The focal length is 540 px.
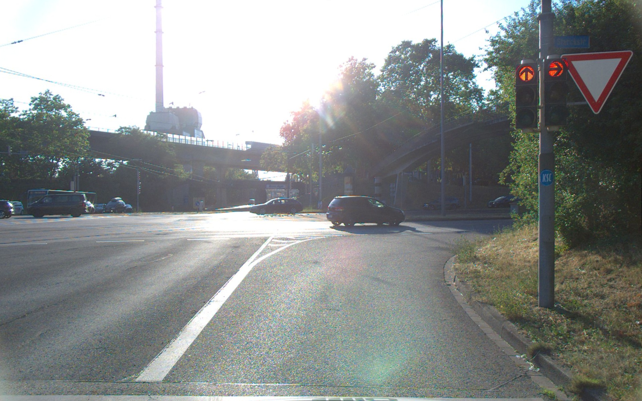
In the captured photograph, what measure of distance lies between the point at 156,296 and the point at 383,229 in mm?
17559

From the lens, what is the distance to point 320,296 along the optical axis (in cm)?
838

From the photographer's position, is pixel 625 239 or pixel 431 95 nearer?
pixel 625 239

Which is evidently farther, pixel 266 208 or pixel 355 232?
pixel 266 208

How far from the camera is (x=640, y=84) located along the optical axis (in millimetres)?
8672

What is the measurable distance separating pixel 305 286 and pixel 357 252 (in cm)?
573

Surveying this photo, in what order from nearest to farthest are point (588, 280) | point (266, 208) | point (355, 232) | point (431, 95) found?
point (588, 280) < point (355, 232) < point (266, 208) < point (431, 95)

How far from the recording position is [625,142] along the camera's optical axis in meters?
8.96

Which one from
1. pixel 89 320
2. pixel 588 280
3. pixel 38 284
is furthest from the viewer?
pixel 38 284

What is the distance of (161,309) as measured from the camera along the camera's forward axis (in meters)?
7.41

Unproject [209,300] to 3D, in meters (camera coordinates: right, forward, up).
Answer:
(-1.72, 7.95, -1.46)

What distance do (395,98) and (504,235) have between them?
2226 inches

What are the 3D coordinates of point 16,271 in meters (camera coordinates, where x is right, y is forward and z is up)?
(-6.27, 10.91, -1.44)

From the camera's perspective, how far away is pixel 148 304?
7802 millimetres

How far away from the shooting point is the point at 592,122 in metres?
10.1

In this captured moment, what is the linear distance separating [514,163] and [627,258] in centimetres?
448

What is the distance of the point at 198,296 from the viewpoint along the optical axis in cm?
819

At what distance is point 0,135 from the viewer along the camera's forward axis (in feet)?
227

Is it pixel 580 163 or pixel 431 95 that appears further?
pixel 431 95

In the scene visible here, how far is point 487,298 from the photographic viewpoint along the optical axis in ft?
24.8

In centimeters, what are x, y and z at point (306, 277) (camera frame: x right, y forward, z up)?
(-38, 1022, -144)

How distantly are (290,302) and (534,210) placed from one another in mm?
7149

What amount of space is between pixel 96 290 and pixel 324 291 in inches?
147
